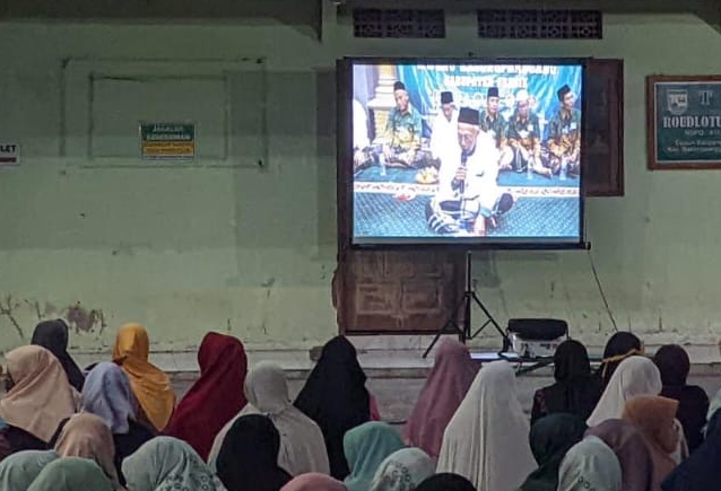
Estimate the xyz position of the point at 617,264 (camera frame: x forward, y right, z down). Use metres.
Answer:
(11.62, 1.75, 0.13)

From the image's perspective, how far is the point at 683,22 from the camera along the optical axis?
11.6 m

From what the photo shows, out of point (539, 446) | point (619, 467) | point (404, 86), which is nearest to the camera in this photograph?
point (619, 467)

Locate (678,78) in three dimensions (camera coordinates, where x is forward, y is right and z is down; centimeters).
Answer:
(1158, 216, -114)

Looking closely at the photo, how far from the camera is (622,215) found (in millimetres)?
11619

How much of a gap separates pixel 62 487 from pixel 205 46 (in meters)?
7.98

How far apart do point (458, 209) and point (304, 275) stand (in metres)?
1.17

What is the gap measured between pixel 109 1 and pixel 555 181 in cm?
316

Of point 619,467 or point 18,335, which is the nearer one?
point 619,467

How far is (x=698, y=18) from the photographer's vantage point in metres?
11.6

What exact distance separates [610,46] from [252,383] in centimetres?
631

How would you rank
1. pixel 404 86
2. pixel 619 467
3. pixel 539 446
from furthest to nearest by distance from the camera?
1. pixel 404 86
2. pixel 539 446
3. pixel 619 467

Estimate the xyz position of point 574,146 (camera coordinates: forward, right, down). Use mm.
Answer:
(11075, 1386, -644)

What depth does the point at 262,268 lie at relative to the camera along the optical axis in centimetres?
1150

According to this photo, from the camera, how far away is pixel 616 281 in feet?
38.1

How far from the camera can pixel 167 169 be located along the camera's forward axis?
37.5 feet

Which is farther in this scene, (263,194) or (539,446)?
(263,194)

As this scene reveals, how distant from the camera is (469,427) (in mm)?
5833

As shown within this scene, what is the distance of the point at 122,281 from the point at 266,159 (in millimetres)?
1242

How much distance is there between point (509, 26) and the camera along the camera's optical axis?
11.6 metres

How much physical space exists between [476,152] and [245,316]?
190cm

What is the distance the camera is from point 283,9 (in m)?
11.4

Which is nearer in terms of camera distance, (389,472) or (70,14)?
(389,472)
